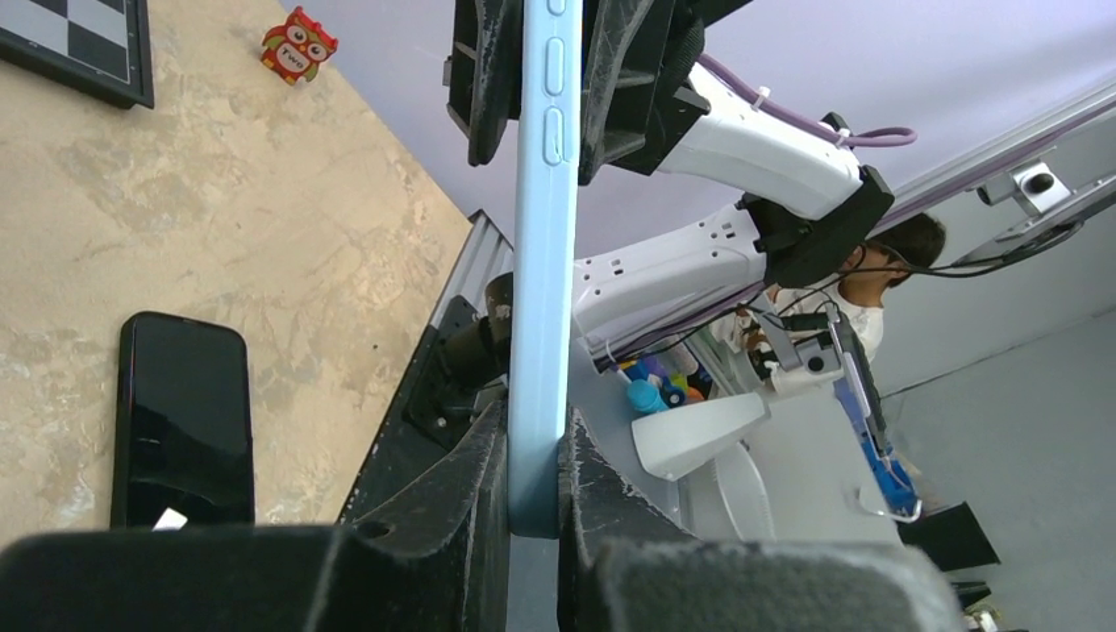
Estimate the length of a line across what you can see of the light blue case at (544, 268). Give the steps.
Actual size ≈ 1.1 cm
Endpoints: (515, 267), (571, 269)
Size in pixels = √((571 − 515)² + (269 − 267)²) = 56 px
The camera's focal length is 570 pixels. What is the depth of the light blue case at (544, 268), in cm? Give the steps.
Distance = focal length × actual size ÷ size in pixels = 570 × 1.1 ÷ 56 = 11.2 cm
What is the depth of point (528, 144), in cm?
11.3
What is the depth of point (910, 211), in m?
0.729
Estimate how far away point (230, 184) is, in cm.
47.4
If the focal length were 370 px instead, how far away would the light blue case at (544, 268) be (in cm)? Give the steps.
Distance = focal length × actual size ÷ size in pixels = 370 × 1.1 ÷ 56 = 7.3 cm
